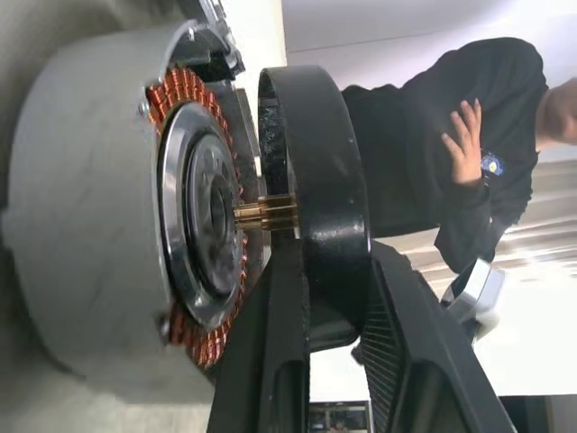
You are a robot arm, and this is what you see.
The spoked rotor @ <311, 171> appears at a camera distance of 7.1cm.
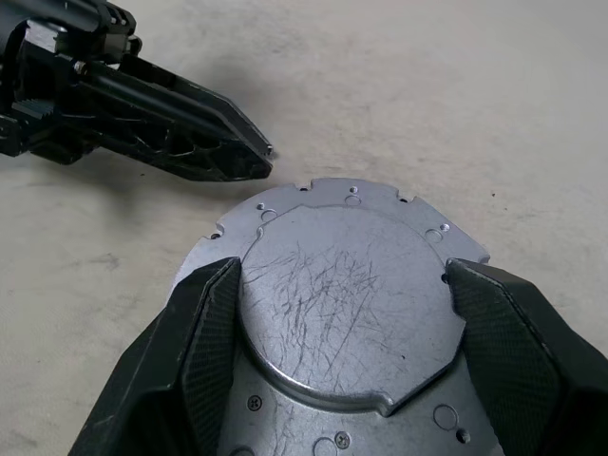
The motor housing @ <347, 303> appears at a camera distance of 9.3cm.
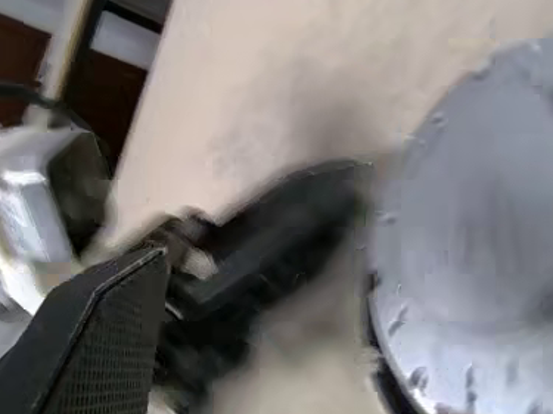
The flat round grey metal lid @ <528, 218> appears at a camera distance of 10.5cm.
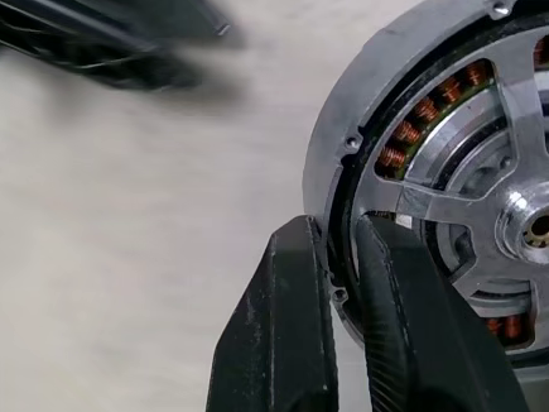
The motor housing @ <409, 63> appears at a camera distance of 8.2cm.
